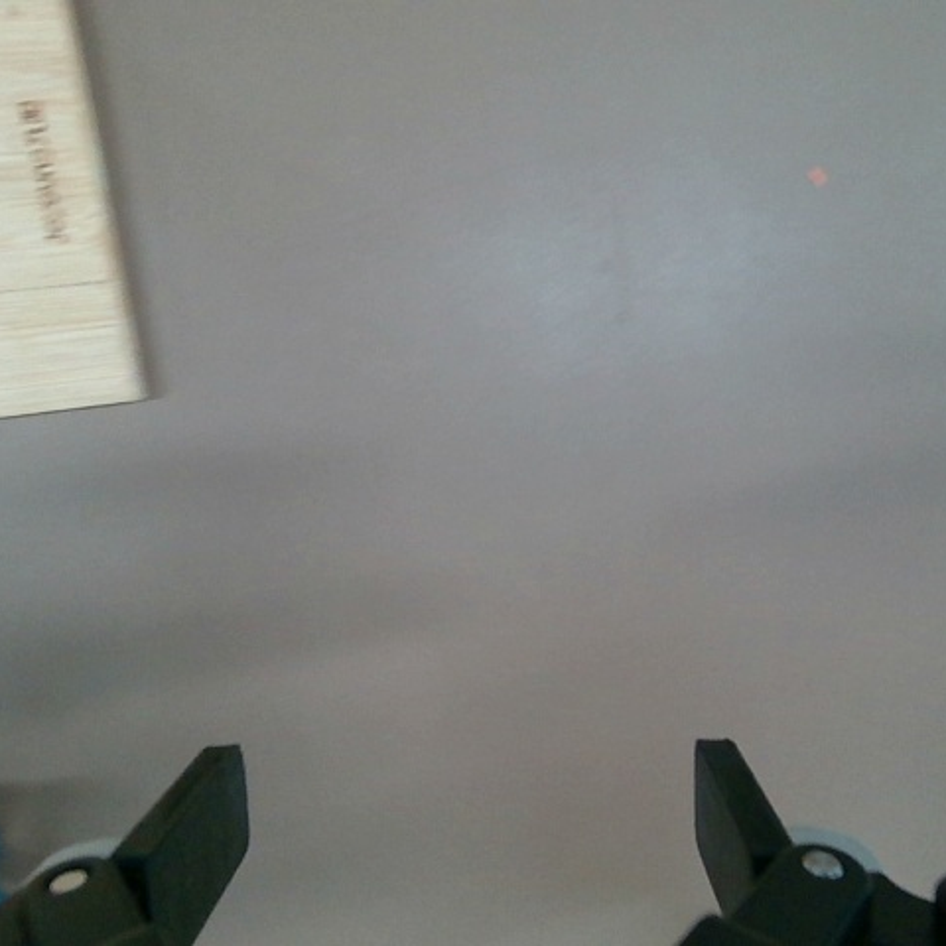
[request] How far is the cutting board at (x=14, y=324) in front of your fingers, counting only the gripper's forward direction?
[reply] 0.247 meters.
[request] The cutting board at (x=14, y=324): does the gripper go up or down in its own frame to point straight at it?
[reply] The gripper should go up.
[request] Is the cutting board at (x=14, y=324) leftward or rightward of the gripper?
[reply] Left, no doubt.
